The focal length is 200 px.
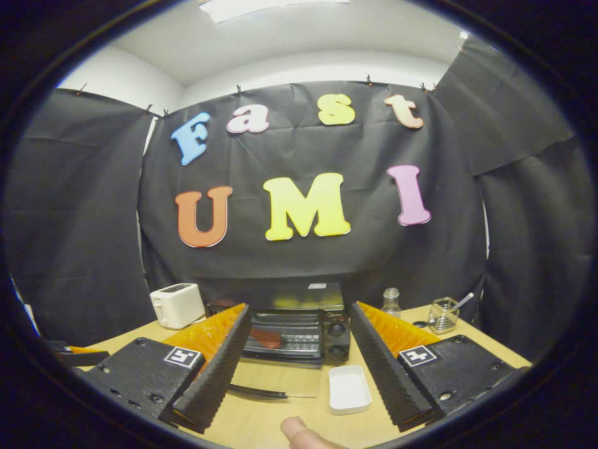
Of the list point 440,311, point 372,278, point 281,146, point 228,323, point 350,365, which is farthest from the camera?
point 281,146

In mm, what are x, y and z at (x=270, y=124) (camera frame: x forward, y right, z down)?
(907, -148, -590)

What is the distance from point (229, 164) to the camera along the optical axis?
88.5cm

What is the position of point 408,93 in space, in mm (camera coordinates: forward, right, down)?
(837, 690, -939)

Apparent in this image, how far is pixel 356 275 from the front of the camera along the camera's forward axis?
777mm

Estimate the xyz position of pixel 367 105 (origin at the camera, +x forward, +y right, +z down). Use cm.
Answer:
(87.2, 37.9, -75.3)

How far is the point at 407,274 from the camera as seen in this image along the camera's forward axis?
2.449 feet

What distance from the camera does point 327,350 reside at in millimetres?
369

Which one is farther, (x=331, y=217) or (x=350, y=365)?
(x=331, y=217)

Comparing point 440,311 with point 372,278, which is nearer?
point 440,311

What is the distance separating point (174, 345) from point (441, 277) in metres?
0.98

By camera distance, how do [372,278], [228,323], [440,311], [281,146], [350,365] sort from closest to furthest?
[228,323], [350,365], [440,311], [372,278], [281,146]

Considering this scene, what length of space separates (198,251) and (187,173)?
472 mm

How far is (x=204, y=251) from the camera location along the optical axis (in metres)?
0.86

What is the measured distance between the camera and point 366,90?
0.89 m

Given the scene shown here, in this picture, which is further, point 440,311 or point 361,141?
point 361,141

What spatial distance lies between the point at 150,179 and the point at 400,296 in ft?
4.96

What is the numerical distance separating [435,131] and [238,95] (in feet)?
3.81

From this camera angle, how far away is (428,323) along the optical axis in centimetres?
47.1

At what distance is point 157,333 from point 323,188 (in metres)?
0.96

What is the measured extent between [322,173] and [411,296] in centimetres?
73.8

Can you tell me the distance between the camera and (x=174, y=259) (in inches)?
34.07

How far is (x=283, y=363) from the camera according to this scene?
1.298 ft
